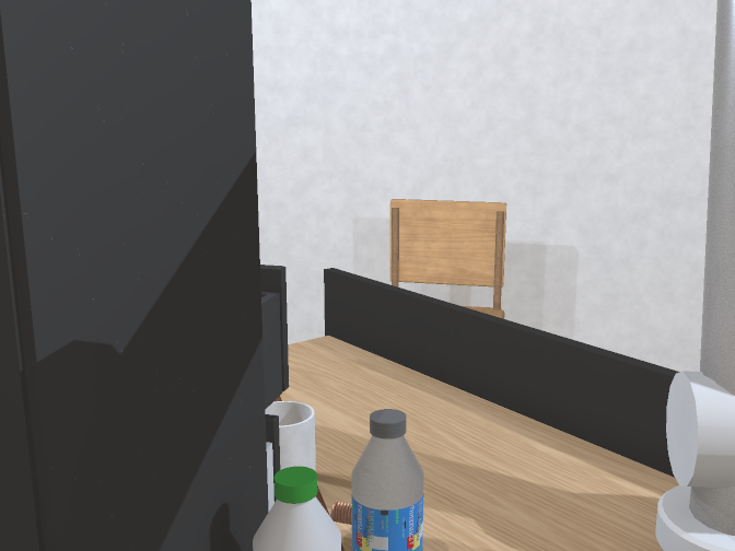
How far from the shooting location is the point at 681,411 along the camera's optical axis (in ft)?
2.370

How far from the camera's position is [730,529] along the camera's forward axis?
70.2 centimetres

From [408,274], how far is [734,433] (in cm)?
227.8

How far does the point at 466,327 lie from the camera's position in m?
1.119

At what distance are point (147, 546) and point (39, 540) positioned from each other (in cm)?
9.5

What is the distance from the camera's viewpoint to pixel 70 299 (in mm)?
399

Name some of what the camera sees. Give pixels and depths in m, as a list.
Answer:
- bottle (387, 489): 0.628 m

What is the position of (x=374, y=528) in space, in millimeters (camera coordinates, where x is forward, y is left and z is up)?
(637, -6, -203)

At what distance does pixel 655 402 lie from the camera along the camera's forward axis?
88.8 cm

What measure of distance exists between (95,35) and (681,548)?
638mm

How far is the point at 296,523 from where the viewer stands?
551 mm

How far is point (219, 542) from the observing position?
581mm

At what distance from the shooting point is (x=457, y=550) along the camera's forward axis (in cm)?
75.0

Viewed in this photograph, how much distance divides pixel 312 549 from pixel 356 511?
0.104 meters

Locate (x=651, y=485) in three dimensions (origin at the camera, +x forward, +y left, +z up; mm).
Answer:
(864, -314, -233)
